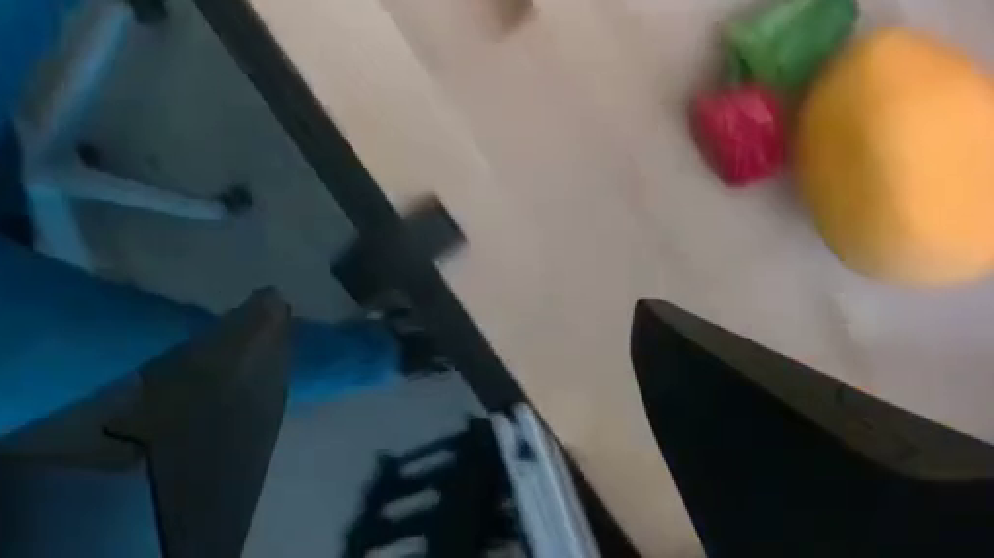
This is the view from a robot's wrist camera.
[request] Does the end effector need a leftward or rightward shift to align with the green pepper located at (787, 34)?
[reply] right
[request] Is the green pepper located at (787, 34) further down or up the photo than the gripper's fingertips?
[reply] up
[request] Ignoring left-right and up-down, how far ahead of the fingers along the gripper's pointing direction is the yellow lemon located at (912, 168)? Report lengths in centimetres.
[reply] around 6.1 cm
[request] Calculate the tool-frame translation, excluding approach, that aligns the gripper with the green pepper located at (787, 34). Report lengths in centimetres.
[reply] 10.3 cm right; 3.8 cm up
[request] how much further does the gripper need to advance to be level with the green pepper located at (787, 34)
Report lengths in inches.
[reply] around 4.1 in
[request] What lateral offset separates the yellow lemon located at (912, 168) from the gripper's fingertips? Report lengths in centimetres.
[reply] 11.9 cm right
